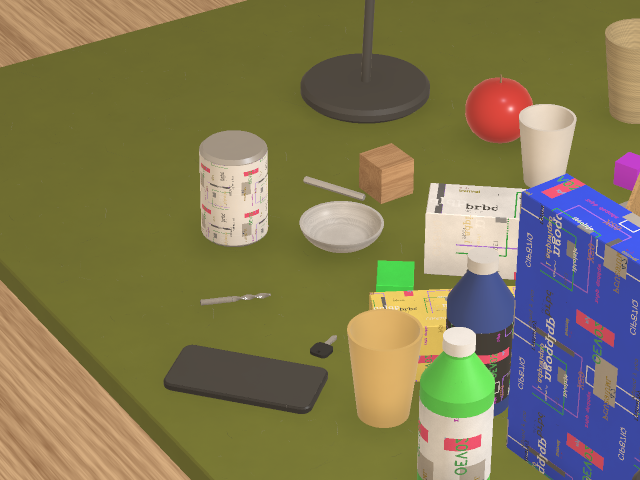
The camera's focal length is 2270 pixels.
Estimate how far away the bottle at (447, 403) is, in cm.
205.5
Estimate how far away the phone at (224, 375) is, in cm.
234.6
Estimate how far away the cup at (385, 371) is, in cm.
221.2
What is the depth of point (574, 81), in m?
2.821
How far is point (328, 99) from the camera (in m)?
2.741
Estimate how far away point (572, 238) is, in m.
1.992
